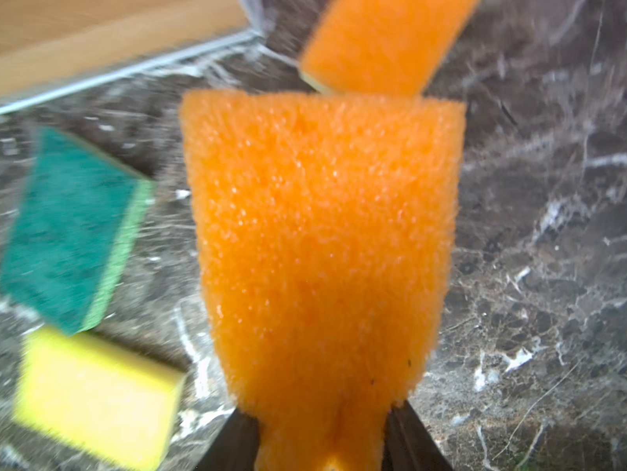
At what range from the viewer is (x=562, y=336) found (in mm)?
169

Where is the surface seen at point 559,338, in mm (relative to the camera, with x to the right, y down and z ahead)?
(165, 65, 169)

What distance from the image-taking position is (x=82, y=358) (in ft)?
0.64

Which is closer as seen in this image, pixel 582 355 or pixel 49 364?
pixel 582 355

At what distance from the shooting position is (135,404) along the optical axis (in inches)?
7.52

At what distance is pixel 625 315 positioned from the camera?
163 mm

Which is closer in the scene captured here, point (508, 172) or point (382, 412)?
point (382, 412)

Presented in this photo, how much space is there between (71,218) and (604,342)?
36.3 centimetres

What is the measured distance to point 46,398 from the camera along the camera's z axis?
0.20m

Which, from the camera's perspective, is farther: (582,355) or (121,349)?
(121,349)

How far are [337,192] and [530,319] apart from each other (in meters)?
0.19

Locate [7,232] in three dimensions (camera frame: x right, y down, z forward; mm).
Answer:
(-238, -3, 212)

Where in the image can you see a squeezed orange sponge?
(322, 244)

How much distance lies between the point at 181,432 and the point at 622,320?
327mm

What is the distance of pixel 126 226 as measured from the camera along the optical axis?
0.605 ft

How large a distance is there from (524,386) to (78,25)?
0.37 meters

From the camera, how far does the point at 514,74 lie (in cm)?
16.1

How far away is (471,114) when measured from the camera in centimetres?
16.6
